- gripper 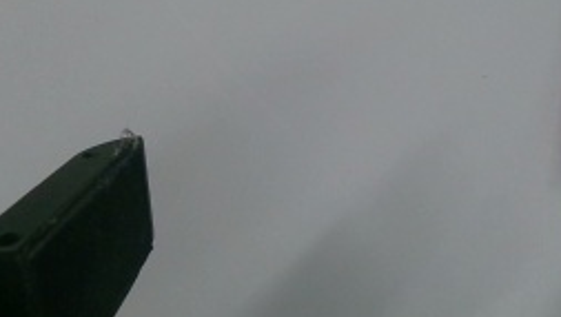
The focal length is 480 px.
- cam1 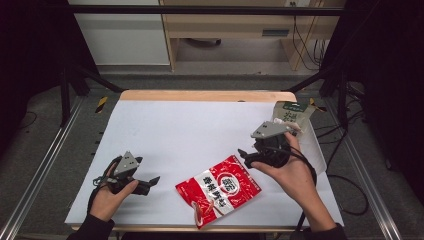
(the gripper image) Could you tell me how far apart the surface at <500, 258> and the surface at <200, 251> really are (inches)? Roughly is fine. About 4 in.
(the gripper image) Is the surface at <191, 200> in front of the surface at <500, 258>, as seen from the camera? No.
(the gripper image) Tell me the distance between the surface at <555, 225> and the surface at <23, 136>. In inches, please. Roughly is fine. About 8 in.
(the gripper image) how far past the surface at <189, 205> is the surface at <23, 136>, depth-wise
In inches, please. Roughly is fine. About 1 in.
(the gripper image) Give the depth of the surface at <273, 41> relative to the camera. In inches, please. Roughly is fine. About 8 in.
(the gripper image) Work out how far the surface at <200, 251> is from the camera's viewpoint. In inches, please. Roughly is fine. About 6 in.
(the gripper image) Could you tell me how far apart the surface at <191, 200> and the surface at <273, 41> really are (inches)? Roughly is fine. About 3 in.
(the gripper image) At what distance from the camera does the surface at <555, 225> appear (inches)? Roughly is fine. About 6 in.
